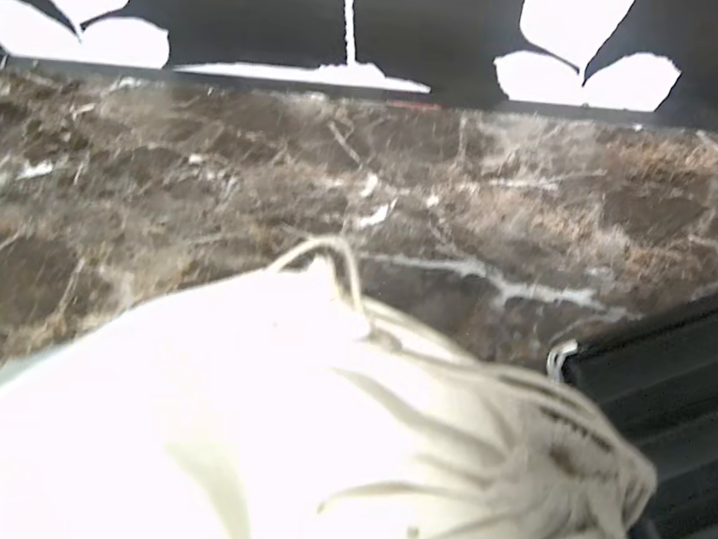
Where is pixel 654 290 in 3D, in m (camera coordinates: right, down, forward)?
(0.182, 0.013, 0.359)

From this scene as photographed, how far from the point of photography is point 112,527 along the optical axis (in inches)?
8.96

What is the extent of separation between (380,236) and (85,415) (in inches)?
8.17

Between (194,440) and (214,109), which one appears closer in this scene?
(194,440)

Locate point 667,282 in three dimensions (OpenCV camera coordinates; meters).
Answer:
(0.192, 0.008, 0.361)

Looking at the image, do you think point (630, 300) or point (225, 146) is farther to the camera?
point (225, 146)

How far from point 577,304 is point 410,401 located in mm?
187

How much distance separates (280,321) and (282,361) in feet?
0.043

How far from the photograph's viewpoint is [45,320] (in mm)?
397

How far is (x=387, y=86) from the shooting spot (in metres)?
0.497

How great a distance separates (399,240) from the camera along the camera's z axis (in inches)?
15.78

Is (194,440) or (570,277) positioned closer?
(194,440)

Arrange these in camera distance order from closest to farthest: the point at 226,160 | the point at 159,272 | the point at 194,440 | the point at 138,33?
the point at 194,440 → the point at 159,272 → the point at 226,160 → the point at 138,33

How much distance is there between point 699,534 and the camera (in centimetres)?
26.0

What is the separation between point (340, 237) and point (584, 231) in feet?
0.513

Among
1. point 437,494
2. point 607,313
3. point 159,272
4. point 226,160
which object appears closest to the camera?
point 437,494

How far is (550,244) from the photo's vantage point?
38.6cm

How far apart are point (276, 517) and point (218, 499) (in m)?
0.020

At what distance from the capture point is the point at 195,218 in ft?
1.397

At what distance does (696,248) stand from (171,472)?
321 millimetres

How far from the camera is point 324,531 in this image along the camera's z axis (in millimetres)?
215

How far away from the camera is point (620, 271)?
0.368 m

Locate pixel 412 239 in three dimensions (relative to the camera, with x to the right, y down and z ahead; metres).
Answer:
(0.037, -0.018, 0.400)
